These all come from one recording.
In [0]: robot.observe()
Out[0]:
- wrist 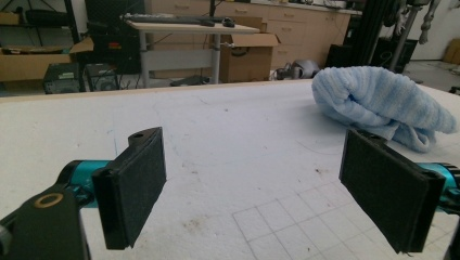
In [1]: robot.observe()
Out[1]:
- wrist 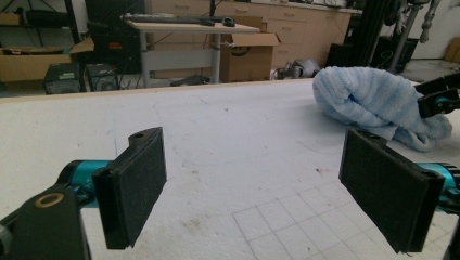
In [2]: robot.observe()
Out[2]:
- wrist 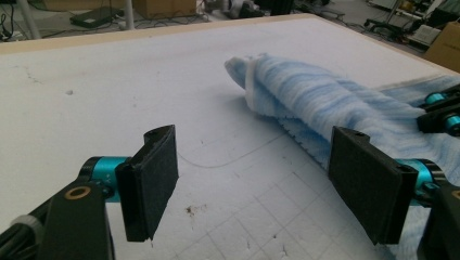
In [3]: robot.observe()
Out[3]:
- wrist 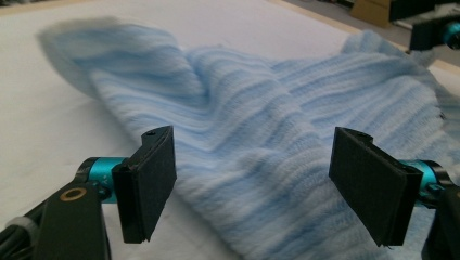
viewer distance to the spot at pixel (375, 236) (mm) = 74
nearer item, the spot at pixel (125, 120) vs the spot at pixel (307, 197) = spot at pixel (307, 197)
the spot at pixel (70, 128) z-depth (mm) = 159
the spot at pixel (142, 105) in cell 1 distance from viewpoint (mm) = 327
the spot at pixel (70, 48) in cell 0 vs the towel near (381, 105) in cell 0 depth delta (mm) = 2035
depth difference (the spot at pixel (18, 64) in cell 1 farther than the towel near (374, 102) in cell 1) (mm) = 1634
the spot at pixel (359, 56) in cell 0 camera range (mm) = 1453
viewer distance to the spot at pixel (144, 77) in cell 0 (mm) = 1768
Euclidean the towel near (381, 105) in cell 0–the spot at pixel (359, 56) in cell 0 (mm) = 1405
